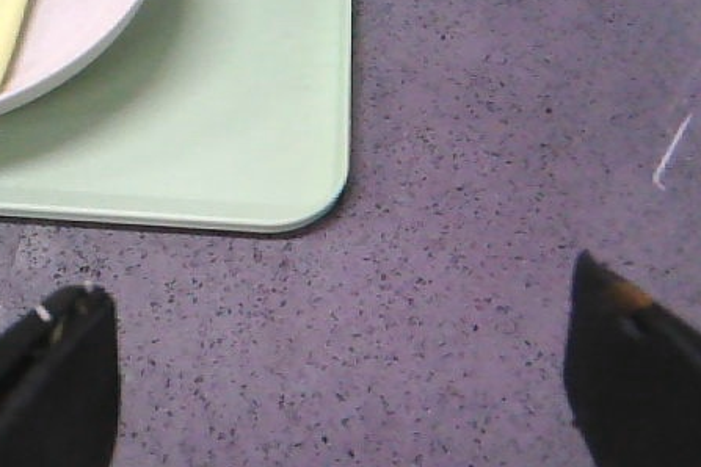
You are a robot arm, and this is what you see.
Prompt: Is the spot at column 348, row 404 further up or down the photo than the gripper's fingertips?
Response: Down

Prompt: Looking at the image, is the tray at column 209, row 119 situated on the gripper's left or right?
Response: Left

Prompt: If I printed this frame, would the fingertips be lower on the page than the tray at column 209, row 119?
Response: Yes

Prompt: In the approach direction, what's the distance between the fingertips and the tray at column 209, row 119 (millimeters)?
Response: Approx. 241 millimeters

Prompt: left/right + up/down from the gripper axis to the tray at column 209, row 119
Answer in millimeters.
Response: Left: 57 millimeters, down: 54 millimeters

